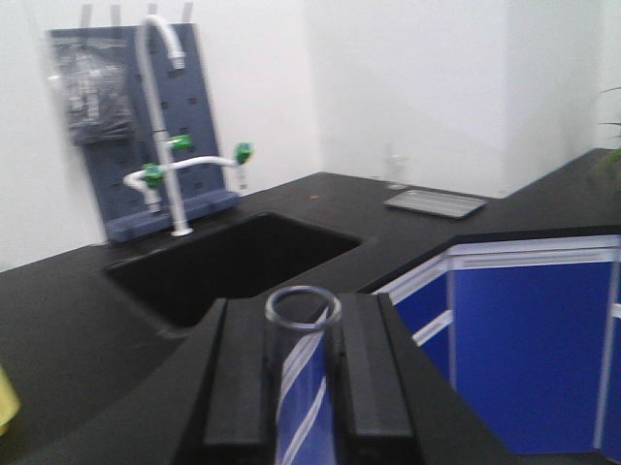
* **farther of the point at (488, 214) and the point at (432, 176):** point at (432, 176)
* **depth reading for the point at (571, 356) (metres):** 1.2
* **the point at (571, 356) to the point at (585, 247) straight line (metres):** 0.3
* **the point at (180, 128) depth (from camera) (metres):** 1.4
* **camera proximity the point at (585, 247) vs the point at (201, 407):** point at (201, 407)
